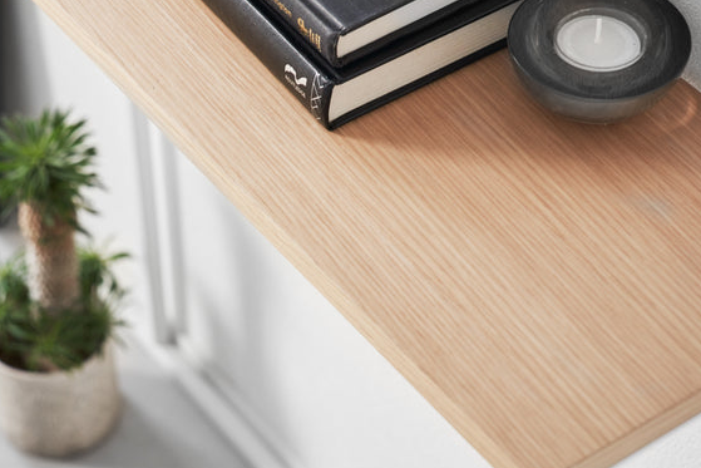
The longest measurement of the white tealight candle is around 4 cm.
The range from the camera to the candle holder is 110 cm.
